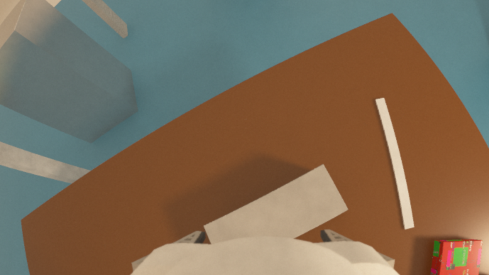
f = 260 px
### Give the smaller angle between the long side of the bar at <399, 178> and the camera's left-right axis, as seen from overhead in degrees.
84

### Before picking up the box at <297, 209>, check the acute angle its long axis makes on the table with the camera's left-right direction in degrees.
25

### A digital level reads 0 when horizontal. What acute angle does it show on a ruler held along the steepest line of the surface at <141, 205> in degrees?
0

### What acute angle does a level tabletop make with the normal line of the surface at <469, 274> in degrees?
90

